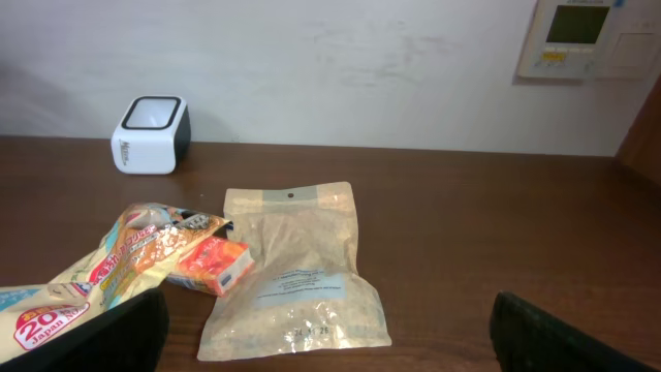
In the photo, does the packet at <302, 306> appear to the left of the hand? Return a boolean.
true
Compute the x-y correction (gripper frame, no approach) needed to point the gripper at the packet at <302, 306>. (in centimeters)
Move the gripper 2.1 cm left and 12.6 cm down.
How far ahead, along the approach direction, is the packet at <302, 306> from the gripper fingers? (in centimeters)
Roughly 12.8 cm ahead of the tips.
